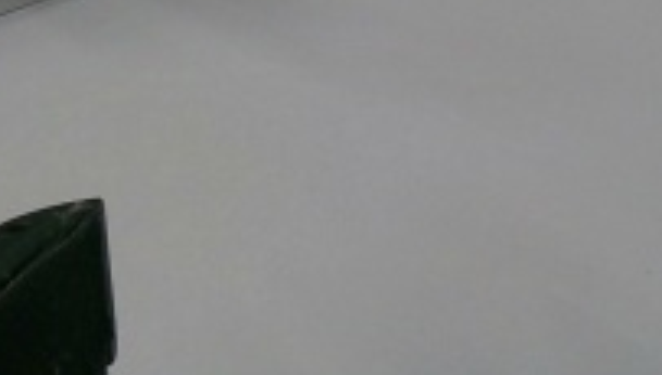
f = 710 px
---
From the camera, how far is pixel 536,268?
215 millimetres
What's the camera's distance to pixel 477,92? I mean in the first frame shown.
294 millimetres
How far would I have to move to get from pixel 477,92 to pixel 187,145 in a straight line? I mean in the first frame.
121 millimetres
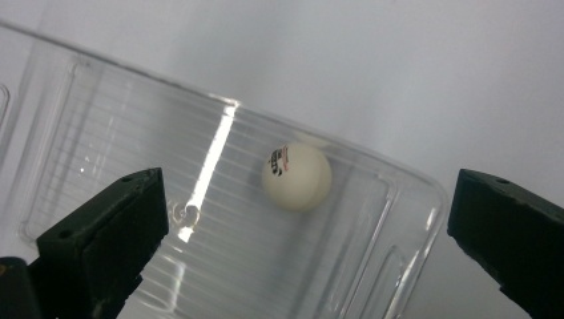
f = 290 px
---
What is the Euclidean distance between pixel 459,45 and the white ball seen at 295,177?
138 millimetres
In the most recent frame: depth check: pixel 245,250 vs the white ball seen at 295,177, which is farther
pixel 245,250
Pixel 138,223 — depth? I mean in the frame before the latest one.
255 millimetres
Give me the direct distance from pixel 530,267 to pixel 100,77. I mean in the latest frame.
268 millimetres
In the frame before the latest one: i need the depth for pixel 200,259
238 millimetres
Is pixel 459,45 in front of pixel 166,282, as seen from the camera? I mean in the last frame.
yes
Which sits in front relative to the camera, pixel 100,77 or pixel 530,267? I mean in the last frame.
pixel 530,267
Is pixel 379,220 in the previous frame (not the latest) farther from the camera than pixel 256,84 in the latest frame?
yes
